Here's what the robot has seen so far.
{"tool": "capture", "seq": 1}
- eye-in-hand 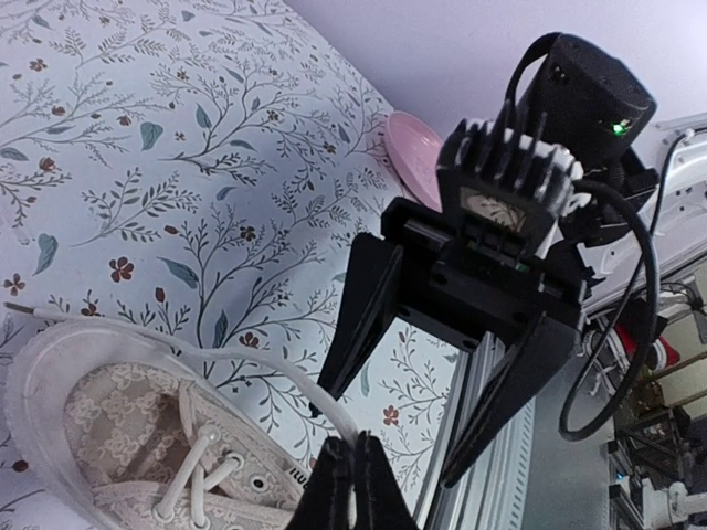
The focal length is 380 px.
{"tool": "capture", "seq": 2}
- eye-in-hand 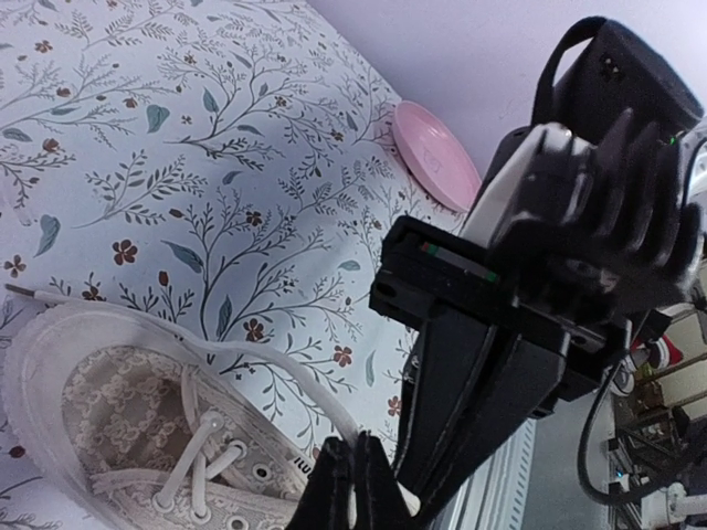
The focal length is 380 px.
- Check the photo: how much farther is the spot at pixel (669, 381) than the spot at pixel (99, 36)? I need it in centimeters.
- by 302.9 cm
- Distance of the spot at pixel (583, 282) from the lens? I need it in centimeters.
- I'd say 6.5 cm.
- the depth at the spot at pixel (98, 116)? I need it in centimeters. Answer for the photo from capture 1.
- Roughly 23.2 cm.
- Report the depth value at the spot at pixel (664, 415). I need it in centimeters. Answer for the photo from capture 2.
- Close to 234.5 cm.
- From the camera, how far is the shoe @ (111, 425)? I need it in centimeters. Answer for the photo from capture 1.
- Roughly 12.9 cm.
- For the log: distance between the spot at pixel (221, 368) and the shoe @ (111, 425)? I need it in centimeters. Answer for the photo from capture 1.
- Just about 9.1 cm.
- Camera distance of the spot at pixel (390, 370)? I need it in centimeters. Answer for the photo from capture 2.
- Looks like 30.0 cm.
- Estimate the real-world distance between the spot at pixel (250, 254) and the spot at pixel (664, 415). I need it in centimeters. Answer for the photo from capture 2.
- Around 380.4 cm, point to point.
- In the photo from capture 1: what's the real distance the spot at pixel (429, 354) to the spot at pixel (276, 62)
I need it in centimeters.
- Just about 39.8 cm.
